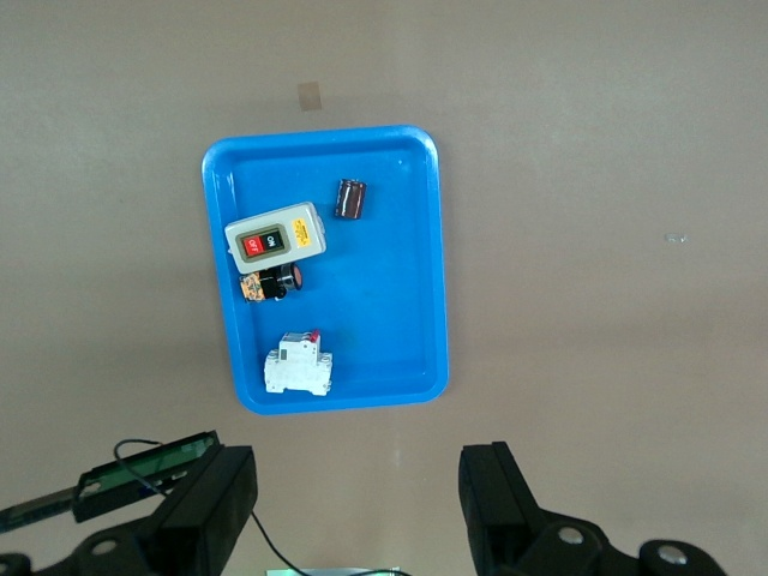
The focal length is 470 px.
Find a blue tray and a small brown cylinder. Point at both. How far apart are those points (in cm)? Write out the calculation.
Blue tray: pixel (372, 294), depth ≈ 58.0 cm
Small brown cylinder: pixel (351, 197), depth ≈ 52.9 cm
Gap in the image plane ≈ 11.3 cm
Depth gap = 58.0 - 52.9 = 5.1 cm
Straight-line distance = √(gap in the image plane² + depth gap²) = √(11.3² + 5.1²) = 12.4 cm
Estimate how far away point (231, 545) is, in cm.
14.8
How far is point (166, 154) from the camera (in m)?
0.53
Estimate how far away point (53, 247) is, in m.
0.55
